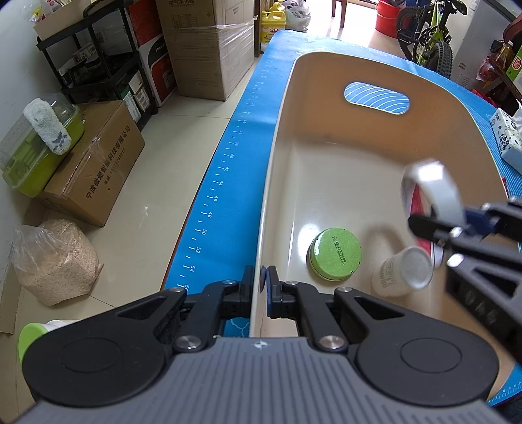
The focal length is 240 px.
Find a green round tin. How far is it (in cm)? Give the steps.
Location: (335, 253)
Opposite edges: (314, 237), (355, 271)
Apparent span = sqrt((355 - 314)^2 + (271 - 237)^2) = 53 px
Actual span: about 4.8 cm
Depth = focal length * actual span / apparent span = 240 * 4.8 / 53 = 21.7 cm
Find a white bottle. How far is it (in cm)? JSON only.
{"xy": [403, 271], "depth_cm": 17.1}
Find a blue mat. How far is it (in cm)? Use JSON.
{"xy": [234, 157], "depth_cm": 28.0}
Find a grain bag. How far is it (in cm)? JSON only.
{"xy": [55, 261], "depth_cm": 50.5}
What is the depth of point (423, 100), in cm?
20.9
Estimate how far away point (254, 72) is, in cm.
36.4
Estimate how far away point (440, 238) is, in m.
0.102
